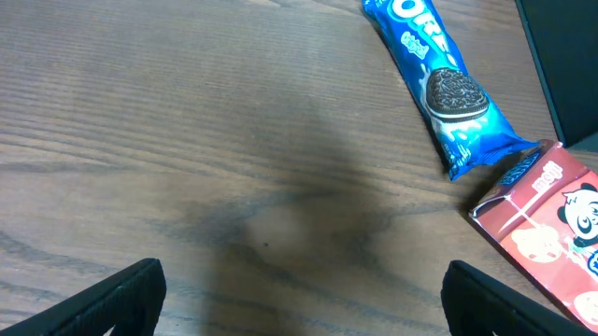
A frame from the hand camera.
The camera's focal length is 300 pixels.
gripper move to the glossy blue packet at (476, 135) (L/R, U/D, F/B) - Right 116 millimeters, up 5 millimeters, forward 116 millimeters.
the red snack box at (536, 211) horizontal offset from tool tip - Right 138 millimeters.
remaining stroke from the fingertips to the red snack box at (536, 211) - 76 millimeters.
